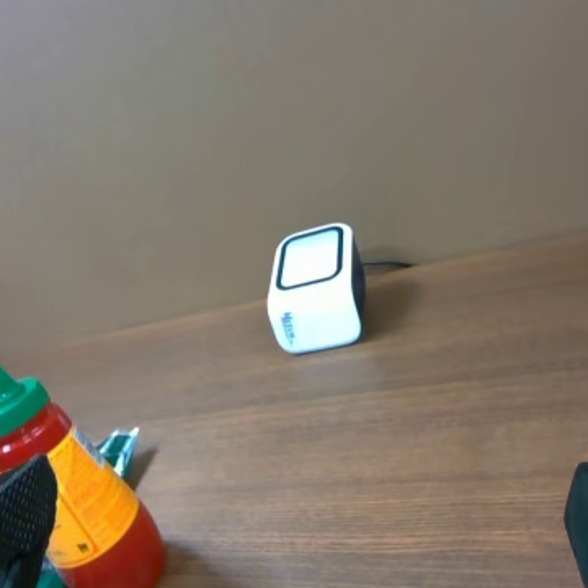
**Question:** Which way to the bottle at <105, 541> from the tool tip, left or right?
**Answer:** left

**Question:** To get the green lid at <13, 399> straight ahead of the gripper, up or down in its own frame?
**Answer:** Go down.

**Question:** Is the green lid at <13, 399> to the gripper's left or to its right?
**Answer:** Left, I think.

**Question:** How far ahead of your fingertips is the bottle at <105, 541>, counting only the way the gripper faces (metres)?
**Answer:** 0.147 metres in the pointing direction.

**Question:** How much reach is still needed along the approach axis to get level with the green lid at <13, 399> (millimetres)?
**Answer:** About 162 millimetres along the axis.

